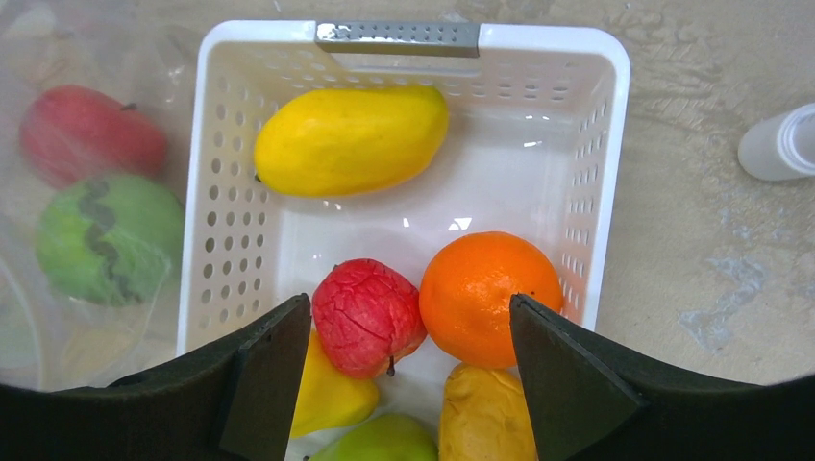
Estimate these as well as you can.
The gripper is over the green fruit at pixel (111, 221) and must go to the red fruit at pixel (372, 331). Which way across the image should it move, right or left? Right.
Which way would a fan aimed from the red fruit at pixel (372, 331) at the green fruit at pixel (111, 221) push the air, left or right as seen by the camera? Left.
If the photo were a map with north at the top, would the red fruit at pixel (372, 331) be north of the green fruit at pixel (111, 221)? No.
